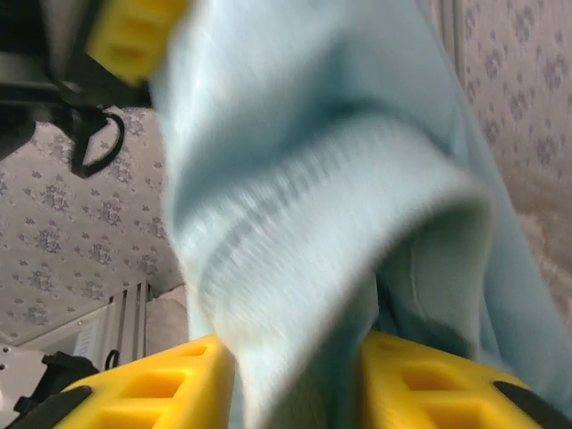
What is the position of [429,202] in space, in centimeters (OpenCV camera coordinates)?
(2.5, -0.2, 6.0)

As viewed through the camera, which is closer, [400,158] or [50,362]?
[400,158]

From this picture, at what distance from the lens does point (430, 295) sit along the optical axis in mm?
77

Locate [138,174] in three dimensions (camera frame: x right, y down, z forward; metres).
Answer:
(-0.257, -0.069, 0.600)

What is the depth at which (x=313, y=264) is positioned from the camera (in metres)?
0.062

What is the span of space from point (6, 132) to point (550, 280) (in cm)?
55.4

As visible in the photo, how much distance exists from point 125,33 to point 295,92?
50mm

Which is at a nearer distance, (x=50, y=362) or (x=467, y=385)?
(x=467, y=385)

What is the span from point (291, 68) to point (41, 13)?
9.3cm

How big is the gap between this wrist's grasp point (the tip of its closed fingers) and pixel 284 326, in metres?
0.036

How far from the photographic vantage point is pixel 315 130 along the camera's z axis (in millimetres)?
69

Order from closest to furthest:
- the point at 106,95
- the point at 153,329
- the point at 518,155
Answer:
the point at 106,95
the point at 153,329
the point at 518,155

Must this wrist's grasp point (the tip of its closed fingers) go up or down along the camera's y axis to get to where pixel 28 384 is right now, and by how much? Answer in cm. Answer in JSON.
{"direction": "down", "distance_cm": 13.3}

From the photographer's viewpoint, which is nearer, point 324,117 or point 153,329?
point 324,117

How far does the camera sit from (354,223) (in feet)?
0.203

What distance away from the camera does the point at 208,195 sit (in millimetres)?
68

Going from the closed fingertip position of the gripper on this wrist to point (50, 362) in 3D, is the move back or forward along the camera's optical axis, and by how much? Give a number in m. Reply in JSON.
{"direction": "forward", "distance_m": 0.273}

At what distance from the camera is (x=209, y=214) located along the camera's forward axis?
0.067 m

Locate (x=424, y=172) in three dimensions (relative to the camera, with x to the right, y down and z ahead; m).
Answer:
(0.024, -0.008, 0.062)

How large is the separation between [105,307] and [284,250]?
72.7 centimetres

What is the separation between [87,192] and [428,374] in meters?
0.636

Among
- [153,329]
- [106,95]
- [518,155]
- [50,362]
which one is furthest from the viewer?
[518,155]

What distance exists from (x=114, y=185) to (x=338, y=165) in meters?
0.612

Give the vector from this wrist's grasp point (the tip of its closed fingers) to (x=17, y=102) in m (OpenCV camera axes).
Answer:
(-0.093, -0.074, 0.025)

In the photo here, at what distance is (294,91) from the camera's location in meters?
0.065

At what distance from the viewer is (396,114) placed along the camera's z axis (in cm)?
6.9

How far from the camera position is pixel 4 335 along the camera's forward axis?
2.150 ft
